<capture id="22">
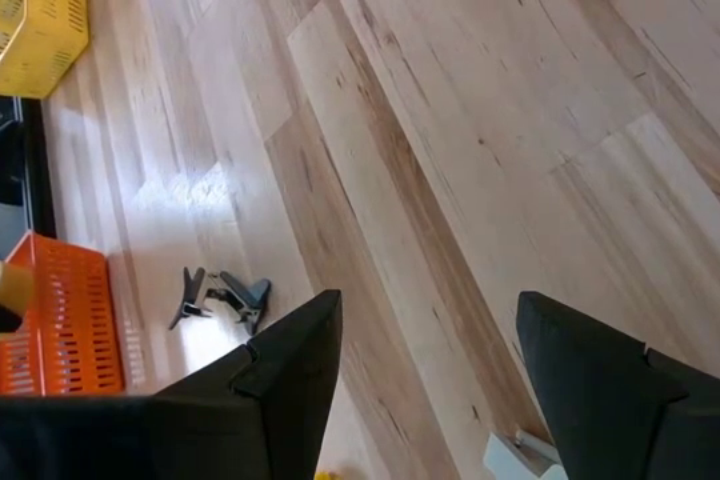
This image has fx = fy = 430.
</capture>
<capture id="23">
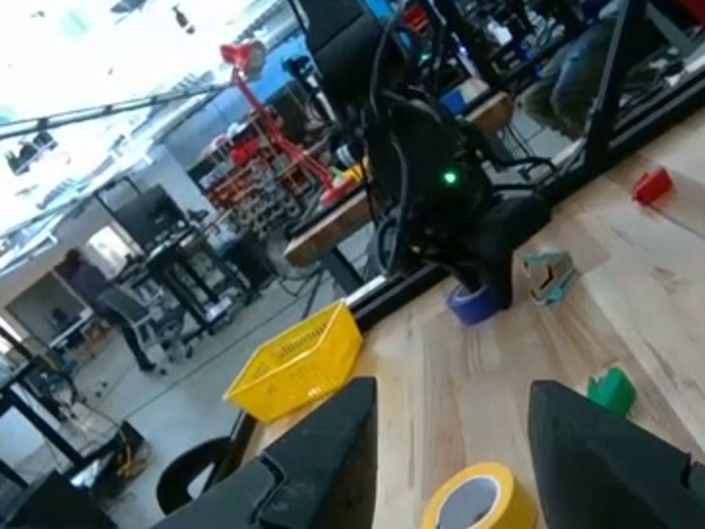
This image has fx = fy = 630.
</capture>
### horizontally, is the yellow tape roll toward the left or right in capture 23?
right

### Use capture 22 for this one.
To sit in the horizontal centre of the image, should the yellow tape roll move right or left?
right

